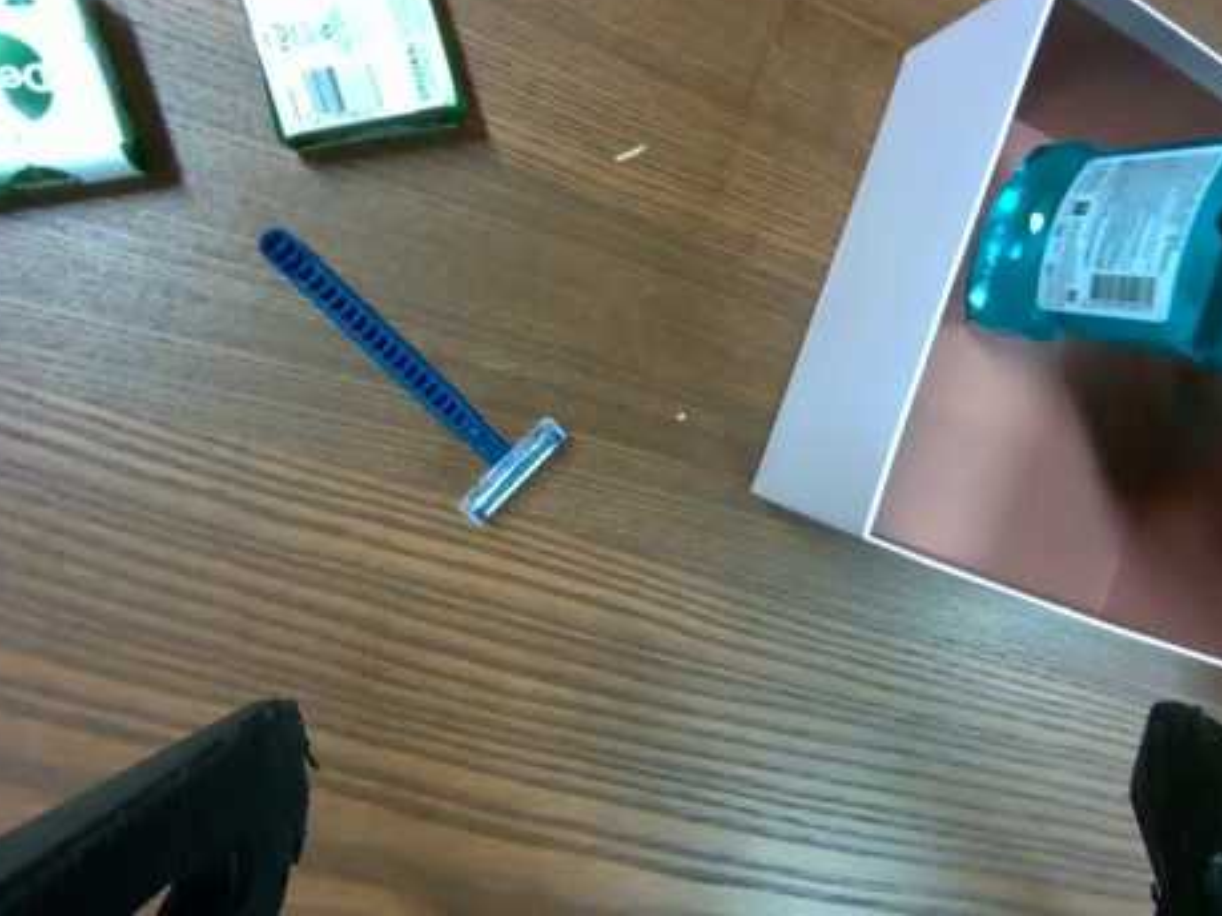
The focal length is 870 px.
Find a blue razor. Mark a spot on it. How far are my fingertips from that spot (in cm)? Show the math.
Where the fingertips would meet: pixel (717, 745), depth ≈ 9.5 cm
Blue razor: pixel (515, 461), depth ≈ 29.9 cm
Forward = object depth - fingertip depth = 29.9 - 9.5 = 20.4 cm
Right of the fingertips ≈ -7.2 cm
Down from the fingertips ≈ -2.6 cm
Distance = sqrt(forward^2 + right^2 + down^2) = sqrt(20.4^2 + (-7.2)^2 + (-2.6)^2) = 21.8 cm
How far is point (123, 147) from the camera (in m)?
0.244
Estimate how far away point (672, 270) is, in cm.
32.2
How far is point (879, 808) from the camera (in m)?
0.371
